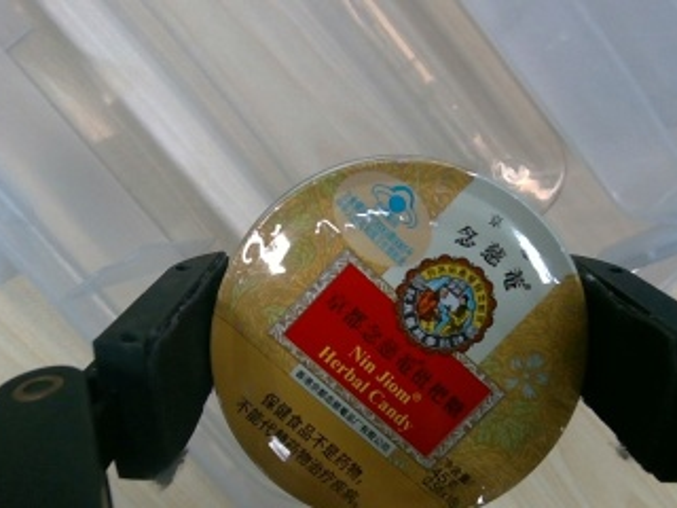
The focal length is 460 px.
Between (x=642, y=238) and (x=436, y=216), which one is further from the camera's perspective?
(x=642, y=238)

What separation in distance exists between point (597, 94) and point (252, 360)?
0.748 ft

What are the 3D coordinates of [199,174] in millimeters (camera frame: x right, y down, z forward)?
(-63, -36, 212)

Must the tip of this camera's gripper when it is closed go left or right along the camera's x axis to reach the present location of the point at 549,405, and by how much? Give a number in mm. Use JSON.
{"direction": "right", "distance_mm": 22}

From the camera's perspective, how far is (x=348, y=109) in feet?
0.704

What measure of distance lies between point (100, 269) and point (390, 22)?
176 millimetres

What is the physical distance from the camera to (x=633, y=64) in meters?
0.223

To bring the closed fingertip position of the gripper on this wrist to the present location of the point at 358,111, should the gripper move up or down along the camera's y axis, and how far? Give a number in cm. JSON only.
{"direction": "up", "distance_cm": 7.3}

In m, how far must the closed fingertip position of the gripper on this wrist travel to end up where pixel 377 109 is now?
0.128

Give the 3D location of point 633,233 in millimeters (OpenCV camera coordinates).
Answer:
(150, -10, 228)

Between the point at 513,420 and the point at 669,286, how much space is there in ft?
0.699

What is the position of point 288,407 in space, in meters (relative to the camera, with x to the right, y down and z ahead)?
(-0.008, 0.024, 0.072)

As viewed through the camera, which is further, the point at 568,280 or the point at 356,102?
the point at 356,102

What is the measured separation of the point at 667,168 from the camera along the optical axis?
0.745 feet

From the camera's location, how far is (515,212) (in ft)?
0.229

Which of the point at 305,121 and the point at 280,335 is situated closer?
the point at 280,335

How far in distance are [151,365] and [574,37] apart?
24.3 centimetres

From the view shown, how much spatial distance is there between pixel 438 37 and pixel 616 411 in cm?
19.2

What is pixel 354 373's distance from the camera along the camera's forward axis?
72mm

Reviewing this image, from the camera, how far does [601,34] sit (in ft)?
0.725

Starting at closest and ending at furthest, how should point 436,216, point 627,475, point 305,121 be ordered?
point 436,216, point 305,121, point 627,475

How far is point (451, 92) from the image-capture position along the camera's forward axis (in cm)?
21.7

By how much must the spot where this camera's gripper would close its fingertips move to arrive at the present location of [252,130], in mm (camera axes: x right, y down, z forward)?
(-52, -63, 101)

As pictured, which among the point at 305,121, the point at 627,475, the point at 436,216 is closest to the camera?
the point at 436,216

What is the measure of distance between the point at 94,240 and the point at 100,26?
0.095m

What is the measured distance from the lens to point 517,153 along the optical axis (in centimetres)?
22.1

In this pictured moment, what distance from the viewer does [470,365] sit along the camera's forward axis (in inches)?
2.82
